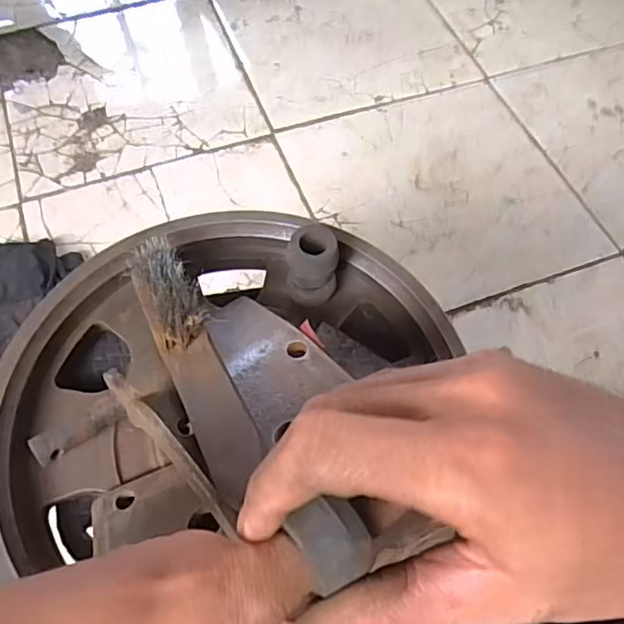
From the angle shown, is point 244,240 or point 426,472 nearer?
point 426,472

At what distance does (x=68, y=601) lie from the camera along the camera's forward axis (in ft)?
0.480

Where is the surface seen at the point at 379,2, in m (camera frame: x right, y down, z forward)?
(0.127, -0.581, 1.109)

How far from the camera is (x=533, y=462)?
0.457 feet

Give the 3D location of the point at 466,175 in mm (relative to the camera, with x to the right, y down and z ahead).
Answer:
(242, -214, 923)

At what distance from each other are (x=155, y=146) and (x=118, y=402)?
2.194 ft

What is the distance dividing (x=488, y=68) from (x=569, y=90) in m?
0.143

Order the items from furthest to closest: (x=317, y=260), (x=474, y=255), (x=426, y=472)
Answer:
(x=474, y=255) → (x=317, y=260) → (x=426, y=472)

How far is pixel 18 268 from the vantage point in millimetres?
767

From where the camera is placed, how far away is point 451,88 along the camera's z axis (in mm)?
1015

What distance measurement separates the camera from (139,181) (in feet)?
2.973

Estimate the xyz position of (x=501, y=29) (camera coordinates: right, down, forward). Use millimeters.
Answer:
(347, -519, 1082)

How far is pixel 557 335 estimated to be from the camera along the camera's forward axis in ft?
2.613

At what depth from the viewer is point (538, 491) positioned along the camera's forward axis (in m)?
0.138

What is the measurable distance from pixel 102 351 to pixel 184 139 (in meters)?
0.592

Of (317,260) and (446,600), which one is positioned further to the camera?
(317,260)

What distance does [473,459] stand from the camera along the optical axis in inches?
5.40

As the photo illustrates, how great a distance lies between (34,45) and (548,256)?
3.085ft

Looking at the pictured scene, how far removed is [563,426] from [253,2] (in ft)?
3.741

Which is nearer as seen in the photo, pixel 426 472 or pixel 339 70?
pixel 426 472

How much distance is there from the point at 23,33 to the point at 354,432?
117.6 cm

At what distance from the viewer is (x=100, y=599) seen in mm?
146

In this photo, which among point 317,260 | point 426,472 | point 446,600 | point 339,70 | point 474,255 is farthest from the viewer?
point 339,70
